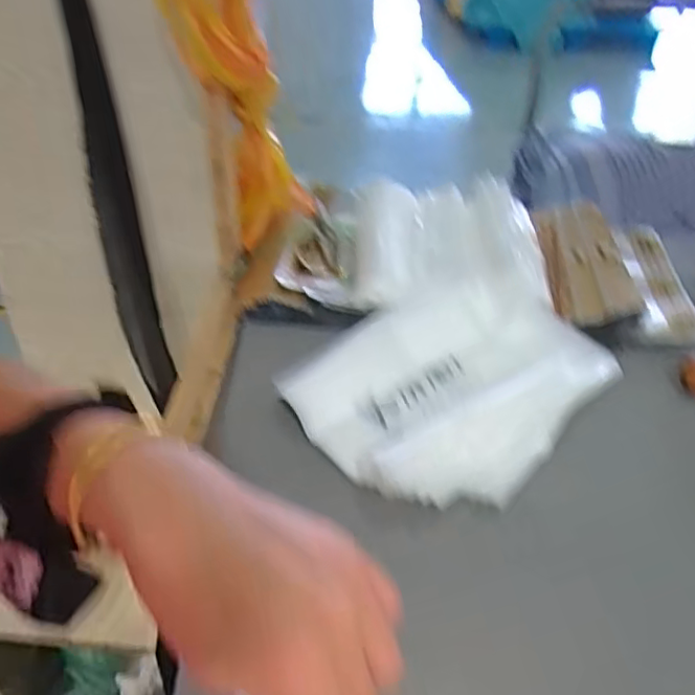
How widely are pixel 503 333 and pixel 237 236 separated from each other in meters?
0.32

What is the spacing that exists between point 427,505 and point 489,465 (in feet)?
0.23

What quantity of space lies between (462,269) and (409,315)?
0.304ft

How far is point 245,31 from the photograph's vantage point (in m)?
0.73

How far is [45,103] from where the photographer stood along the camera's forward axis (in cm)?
71.0

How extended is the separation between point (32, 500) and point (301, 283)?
17.58 inches

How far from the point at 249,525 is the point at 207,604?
3.4 centimetres

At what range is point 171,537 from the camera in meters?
0.27

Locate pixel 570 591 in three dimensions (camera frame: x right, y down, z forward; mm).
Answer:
(171, 187, 504)

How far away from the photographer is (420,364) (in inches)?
26.23

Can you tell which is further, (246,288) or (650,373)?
(246,288)

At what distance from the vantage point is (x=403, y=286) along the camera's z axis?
73.3cm

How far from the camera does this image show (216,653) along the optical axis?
25.6 centimetres

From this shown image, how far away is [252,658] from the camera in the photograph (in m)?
0.26

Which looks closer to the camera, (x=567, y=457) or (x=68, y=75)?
(x=567, y=457)

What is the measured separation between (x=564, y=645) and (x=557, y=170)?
1.04 m

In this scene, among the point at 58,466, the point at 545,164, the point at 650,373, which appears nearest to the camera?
the point at 58,466

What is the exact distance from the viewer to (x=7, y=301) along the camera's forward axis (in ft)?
2.94

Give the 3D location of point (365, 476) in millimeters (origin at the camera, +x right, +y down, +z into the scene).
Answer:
(15, 108, 547)

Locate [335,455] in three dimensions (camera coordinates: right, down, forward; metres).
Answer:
(-0.010, 0.094, 0.571)

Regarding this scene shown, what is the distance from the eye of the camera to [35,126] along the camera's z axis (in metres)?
0.74

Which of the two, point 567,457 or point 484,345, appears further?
point 484,345

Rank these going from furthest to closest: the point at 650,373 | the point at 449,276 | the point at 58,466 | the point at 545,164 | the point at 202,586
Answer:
the point at 545,164 > the point at 449,276 > the point at 650,373 > the point at 58,466 > the point at 202,586
